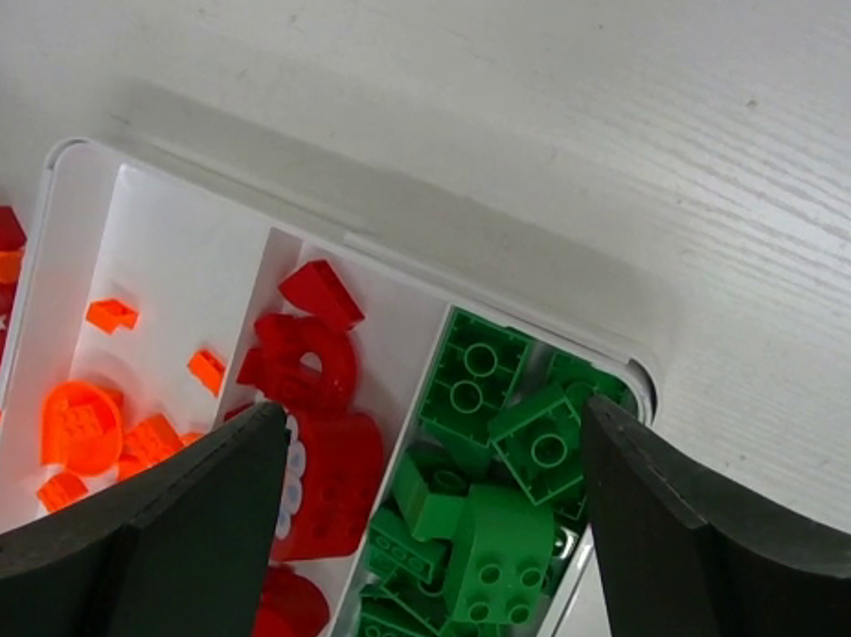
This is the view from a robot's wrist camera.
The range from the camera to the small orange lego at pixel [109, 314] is 335 millimetres.
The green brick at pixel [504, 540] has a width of 36 millimetres.
